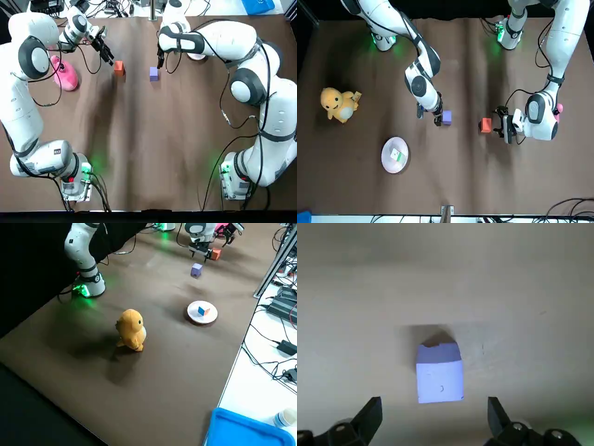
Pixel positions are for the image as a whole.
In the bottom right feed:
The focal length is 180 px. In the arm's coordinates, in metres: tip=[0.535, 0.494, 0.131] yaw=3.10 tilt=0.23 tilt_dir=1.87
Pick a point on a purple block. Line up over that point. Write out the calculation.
Purple block: pixel (439, 373)
Where the gripper would land: (435, 363)
Offset right in the picture ≈ 0.006 m
Offset up in the picture ≈ -0.013 m
Picture right, in the arm's axes = (cos(yaw), sin(yaw)) = (cos(3.10), sin(3.10)) = (-0.999, 0.042)
Picture up, in the arm's axes = (-sin(yaw), cos(yaw)) = (-0.042, -0.999)
Move = offset right × picture right + offset up × picture up = 0.006 × (-0.999, 0.042) + (-0.013) × (-0.042, -0.999) = (-0.005, 0.013) m
Goal = tip + move = (0.535, 0.494) + (-0.005, 0.013) = (0.530, 0.507) m
Length of the move = √((-0.005)² + 0.013²) = 0.014 m
Lined up before the move (within 0.02 m)? 0.014 < 0.02, so yes
